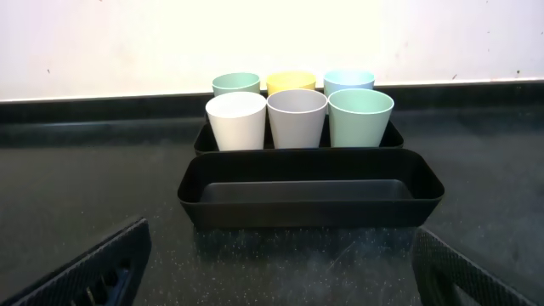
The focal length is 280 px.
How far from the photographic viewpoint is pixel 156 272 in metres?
0.250

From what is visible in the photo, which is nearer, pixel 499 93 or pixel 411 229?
pixel 411 229

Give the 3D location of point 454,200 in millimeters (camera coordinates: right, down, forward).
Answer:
(209, 51, 302)

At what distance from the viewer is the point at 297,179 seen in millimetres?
336

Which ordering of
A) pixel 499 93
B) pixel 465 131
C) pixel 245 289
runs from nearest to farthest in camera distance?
pixel 245 289 → pixel 465 131 → pixel 499 93

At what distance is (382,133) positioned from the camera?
328mm

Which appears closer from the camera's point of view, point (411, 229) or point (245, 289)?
point (245, 289)

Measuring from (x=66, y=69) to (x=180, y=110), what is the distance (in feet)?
0.675

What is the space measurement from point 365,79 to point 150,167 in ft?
1.098

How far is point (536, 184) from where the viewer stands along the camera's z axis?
31.6 cm

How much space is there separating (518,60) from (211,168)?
20.29 inches

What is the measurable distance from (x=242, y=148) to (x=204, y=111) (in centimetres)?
18.4

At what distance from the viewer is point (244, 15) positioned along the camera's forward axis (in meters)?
0.418

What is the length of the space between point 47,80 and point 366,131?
0.542 m

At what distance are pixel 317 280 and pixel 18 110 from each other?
60.0cm

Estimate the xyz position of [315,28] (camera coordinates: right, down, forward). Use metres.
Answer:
(0.077, -0.194, 0.425)

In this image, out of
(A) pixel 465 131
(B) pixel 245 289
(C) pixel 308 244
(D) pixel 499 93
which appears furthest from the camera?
(D) pixel 499 93

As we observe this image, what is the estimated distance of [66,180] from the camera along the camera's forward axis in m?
0.375

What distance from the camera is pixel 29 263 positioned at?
0.268 m

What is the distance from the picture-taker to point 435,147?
38.8 centimetres

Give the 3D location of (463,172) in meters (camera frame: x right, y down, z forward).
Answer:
(0.247, 0.023, 0.341)

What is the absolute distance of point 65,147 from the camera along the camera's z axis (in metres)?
0.448

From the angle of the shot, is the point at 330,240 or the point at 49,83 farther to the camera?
the point at 49,83
